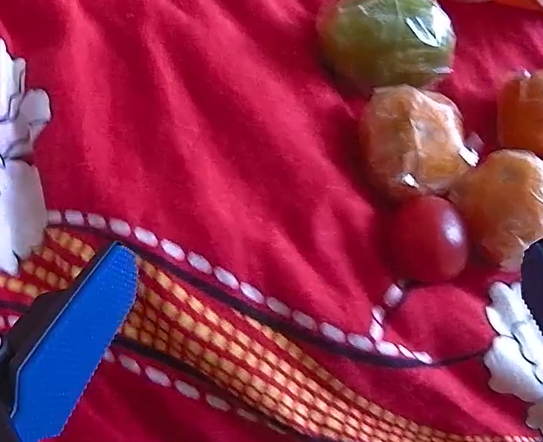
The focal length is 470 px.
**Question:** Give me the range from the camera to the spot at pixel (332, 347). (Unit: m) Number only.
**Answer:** 0.142

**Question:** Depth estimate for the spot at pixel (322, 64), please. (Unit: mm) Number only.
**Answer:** 180

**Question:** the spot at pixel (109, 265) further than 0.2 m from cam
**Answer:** No.

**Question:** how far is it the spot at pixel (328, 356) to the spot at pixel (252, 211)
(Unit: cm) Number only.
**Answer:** 5.2

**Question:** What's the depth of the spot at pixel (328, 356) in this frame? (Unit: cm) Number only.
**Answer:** 14.2

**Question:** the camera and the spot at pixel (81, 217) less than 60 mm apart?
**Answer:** No.

